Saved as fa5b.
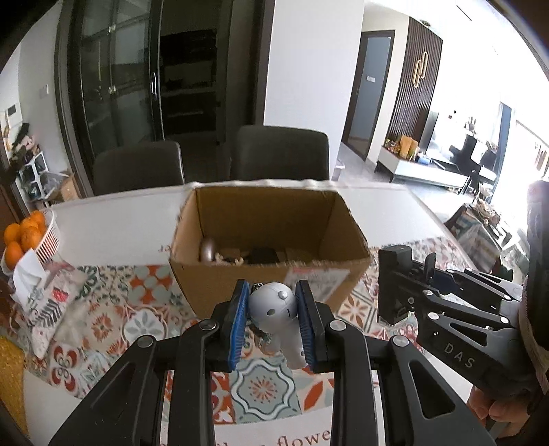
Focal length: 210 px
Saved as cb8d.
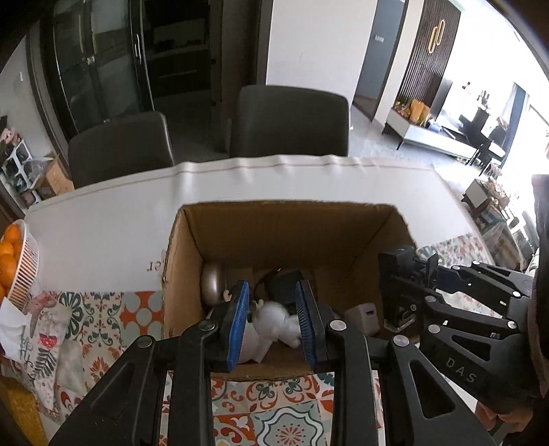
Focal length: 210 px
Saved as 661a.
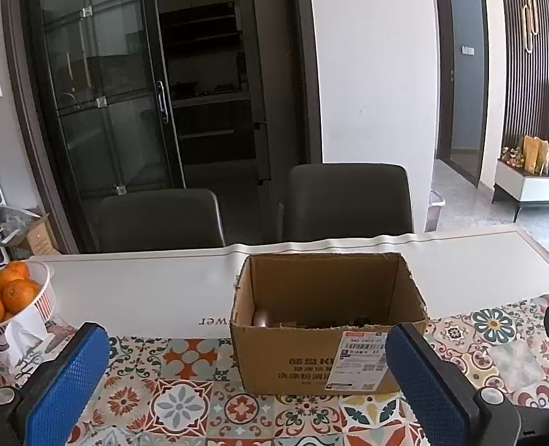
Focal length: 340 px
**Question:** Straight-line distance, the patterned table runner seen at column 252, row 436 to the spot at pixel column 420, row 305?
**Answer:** Roughly 0.276 m.

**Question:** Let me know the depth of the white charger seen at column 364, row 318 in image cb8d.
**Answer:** Roughly 0.242 m.

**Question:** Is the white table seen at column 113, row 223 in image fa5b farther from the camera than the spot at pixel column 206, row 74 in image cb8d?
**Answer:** No.

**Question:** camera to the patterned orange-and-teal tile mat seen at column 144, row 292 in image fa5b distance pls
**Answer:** Roughly 0.326 m.

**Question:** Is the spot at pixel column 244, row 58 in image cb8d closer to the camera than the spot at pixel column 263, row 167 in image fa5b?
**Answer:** No.

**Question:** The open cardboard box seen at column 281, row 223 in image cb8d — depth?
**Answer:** Roughly 0.220 m.

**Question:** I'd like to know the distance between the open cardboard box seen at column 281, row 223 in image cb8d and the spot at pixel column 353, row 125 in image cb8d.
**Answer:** Roughly 2.663 m.

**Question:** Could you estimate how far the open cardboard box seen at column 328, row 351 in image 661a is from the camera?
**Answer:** Roughly 0.377 m.

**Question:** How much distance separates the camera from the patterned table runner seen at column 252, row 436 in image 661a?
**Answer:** Roughly 0.380 m.

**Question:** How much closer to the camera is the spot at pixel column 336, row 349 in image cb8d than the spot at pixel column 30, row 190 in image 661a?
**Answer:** 1.495 m.

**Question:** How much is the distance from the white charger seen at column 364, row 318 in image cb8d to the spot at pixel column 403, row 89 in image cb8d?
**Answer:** Roughly 2.729 m.

